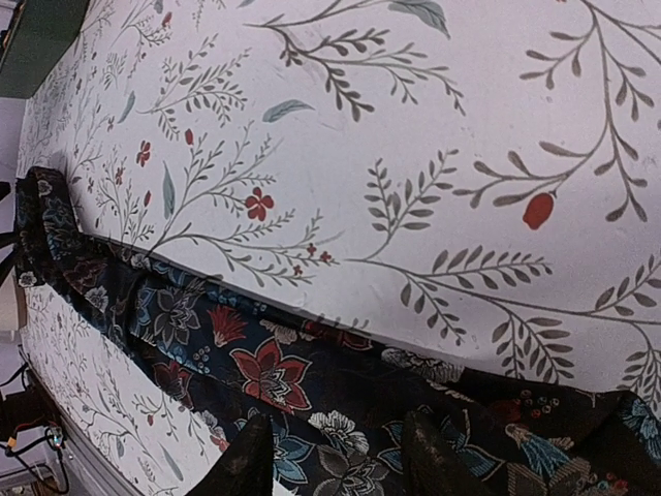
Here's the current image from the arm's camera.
What's the camera's distance to the point at x=362, y=296? Use centimetres.
Answer: The point at x=362, y=296 sits about 11.6 cm away.
What's the camera's distance to the point at x=311, y=380? Use centimetres.
Answer: The point at x=311, y=380 sits about 11.7 cm away.
What's the camera's distance to the point at x=446, y=277? Use centimetres.
Answer: The point at x=446, y=277 sits about 10.2 cm away.
